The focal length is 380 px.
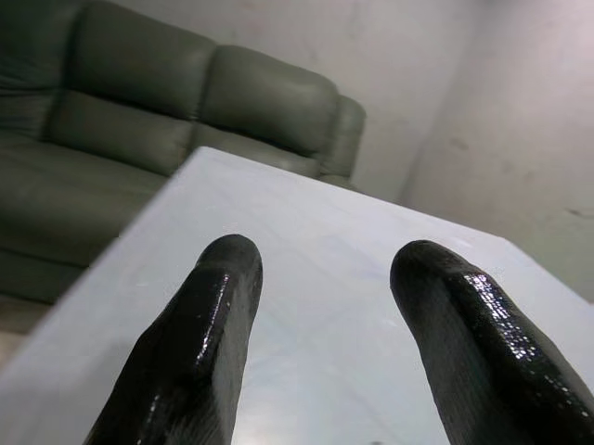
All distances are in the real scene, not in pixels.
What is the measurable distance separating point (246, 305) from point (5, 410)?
0.18 metres

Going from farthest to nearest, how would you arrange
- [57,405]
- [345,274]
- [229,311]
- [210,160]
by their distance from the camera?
[210,160], [345,274], [57,405], [229,311]

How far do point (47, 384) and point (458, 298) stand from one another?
8.76 inches

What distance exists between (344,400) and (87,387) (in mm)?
161

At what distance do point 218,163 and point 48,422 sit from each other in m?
0.58

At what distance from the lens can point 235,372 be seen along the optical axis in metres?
0.07

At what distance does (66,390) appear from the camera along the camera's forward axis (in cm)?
20.1

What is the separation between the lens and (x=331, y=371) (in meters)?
0.29

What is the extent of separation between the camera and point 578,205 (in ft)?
3.16

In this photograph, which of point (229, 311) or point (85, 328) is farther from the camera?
point (85, 328)

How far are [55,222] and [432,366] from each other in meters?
1.06

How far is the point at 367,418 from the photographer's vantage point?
25.5cm

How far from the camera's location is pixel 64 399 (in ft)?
0.65

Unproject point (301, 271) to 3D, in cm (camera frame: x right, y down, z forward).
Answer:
(-0.2, 5.5, 42.4)

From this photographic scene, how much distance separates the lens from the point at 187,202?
49.6cm

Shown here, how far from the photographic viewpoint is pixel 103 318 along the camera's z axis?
10.15 inches

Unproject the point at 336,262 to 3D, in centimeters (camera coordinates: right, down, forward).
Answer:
(4.2, 5.1, 47.5)

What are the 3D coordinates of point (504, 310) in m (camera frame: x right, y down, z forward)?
(0.036, 0.016, 0.068)

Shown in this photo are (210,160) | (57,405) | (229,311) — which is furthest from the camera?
(210,160)

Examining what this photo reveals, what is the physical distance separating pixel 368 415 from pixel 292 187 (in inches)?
21.24

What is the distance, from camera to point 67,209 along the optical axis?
0.94m

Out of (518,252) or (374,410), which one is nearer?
(374,410)

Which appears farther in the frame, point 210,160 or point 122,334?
point 210,160
